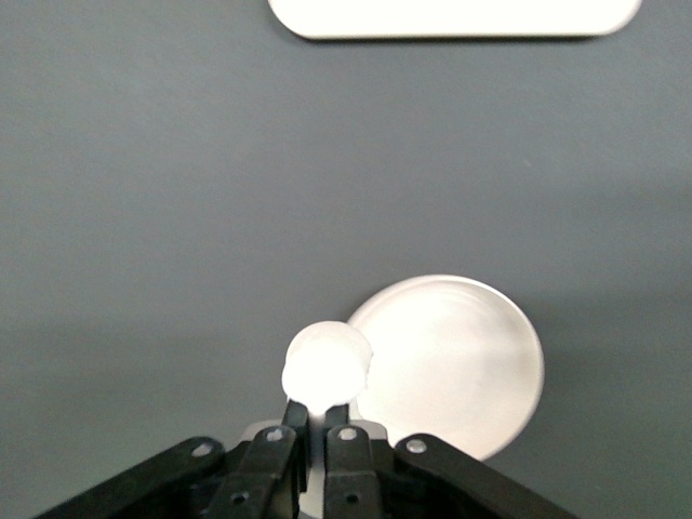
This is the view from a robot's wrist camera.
closest between the bun and the round cream plate: bun
object width the bun (inches): 1.1
